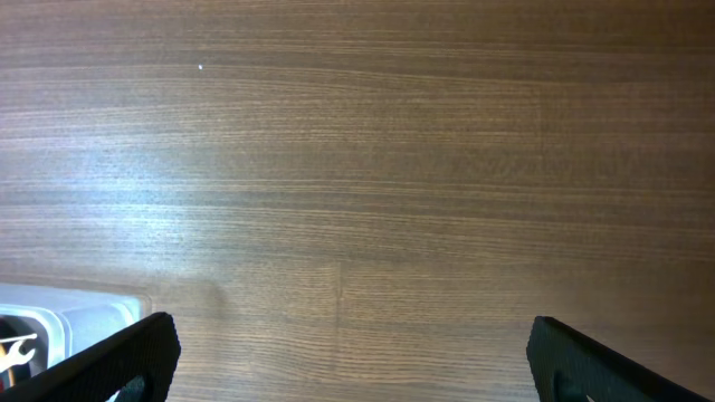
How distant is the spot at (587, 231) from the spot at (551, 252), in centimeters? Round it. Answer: 3
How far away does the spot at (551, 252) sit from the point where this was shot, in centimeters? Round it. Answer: 30
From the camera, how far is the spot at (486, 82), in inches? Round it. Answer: 12
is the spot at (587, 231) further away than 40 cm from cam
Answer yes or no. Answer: no
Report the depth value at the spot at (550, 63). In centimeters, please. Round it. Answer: 30
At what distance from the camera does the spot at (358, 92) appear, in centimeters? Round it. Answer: 32
